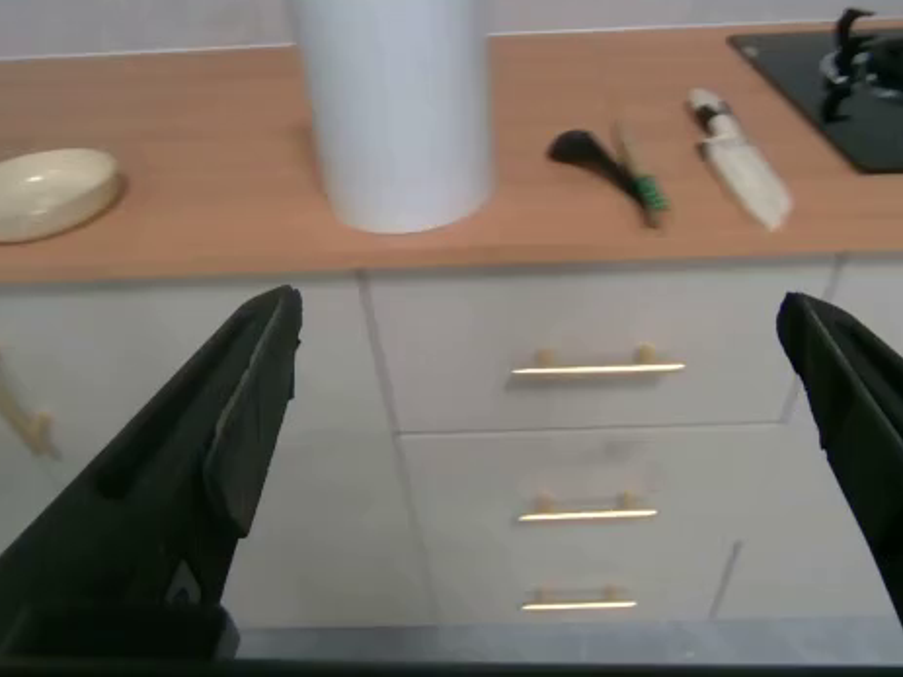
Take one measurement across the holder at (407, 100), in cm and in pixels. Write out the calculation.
Physical span: about 12.3 cm
Opposite edges: (312, 106), (489, 95)
Apparent span = sqrt((489 - 312)^2 + (106 - 95)^2) = 177 px
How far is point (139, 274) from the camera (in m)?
0.456
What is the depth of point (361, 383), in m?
0.556
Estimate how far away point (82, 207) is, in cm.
49.2
